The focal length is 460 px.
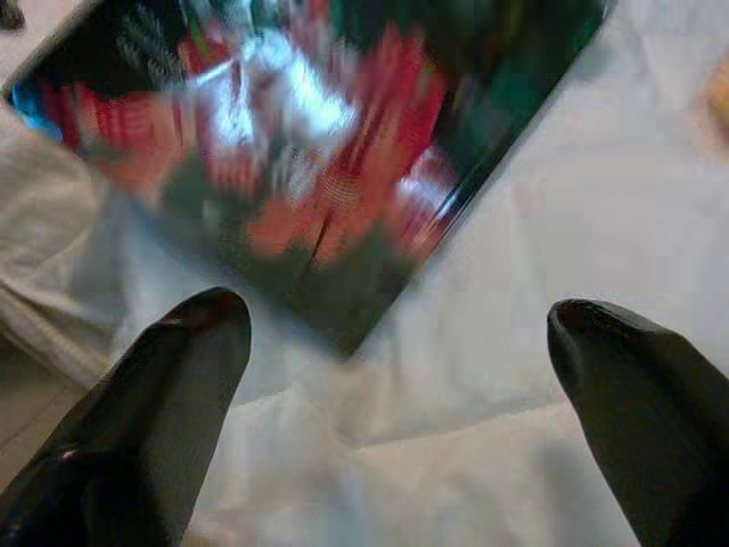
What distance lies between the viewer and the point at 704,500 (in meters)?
0.060

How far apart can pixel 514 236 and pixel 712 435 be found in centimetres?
13.7

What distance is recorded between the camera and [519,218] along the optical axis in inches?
7.67

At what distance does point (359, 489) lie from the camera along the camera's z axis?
17.1 centimetres

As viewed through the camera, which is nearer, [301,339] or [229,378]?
[229,378]

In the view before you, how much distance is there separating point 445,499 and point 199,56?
0.176 metres

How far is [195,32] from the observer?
0.531ft

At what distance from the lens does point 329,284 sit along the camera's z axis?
18.4cm

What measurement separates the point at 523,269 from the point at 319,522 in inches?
4.87

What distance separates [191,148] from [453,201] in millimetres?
106

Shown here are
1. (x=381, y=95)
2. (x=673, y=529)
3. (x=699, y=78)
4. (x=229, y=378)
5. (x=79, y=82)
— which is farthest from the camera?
(x=699, y=78)

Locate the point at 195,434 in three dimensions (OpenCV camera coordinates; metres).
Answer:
(-0.027, 0.026, 0.074)

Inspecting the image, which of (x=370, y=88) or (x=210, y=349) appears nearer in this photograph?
(x=210, y=349)

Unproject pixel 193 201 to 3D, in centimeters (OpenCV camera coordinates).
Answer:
(-6.2, -2.5, 16.9)

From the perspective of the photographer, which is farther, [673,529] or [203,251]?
[203,251]

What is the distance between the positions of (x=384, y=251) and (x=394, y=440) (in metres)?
0.072

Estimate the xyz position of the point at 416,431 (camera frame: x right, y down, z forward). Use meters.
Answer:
(0.019, 0.058, 0.167)

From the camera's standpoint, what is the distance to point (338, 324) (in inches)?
7.41

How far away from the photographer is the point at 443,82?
19.0 cm

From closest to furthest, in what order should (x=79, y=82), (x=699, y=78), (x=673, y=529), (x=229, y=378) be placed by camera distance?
1. (x=673, y=529)
2. (x=229, y=378)
3. (x=79, y=82)
4. (x=699, y=78)

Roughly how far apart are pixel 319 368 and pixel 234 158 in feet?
0.284

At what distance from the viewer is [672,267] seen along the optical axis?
0.167 metres

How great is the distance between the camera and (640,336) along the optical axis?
0.074 metres
